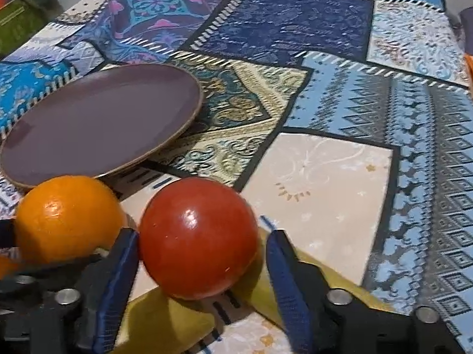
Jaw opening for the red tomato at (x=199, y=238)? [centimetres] I'd say 4.5 centimetres.
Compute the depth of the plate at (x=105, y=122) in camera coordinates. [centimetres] It's roughly 28.1 centimetres from the lens.
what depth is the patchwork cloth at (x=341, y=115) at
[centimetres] That's 22.9 centimetres.
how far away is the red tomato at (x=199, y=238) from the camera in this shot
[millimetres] That's 102 millimetres.
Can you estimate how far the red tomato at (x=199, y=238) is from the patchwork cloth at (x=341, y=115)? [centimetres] Somewhere around 18.2 centimetres.
